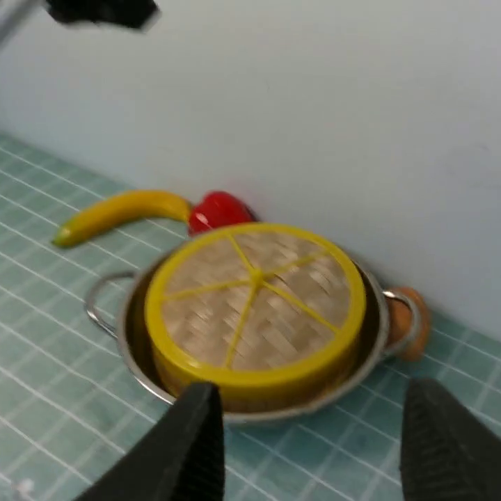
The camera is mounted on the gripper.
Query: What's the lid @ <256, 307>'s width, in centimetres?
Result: around 20.9 cm
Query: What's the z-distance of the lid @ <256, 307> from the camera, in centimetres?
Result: around 58.8 cm
